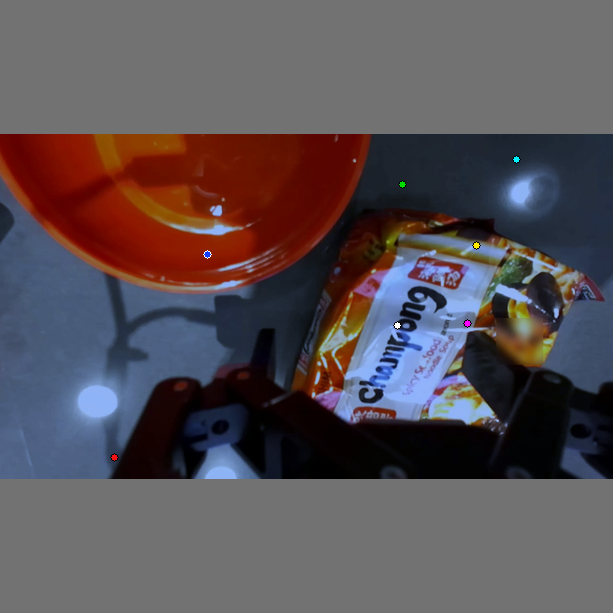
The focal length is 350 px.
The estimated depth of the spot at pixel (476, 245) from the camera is 17 cm.
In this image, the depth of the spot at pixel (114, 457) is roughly 23 cm.
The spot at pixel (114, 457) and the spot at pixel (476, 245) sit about 25 cm from each other.
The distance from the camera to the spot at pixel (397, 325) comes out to 18 cm.
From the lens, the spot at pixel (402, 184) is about 20 cm away.
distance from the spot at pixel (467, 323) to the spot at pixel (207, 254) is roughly 14 cm
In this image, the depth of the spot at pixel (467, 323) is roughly 18 cm.
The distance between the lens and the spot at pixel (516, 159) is 20 cm.
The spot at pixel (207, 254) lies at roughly 18 cm from the camera.
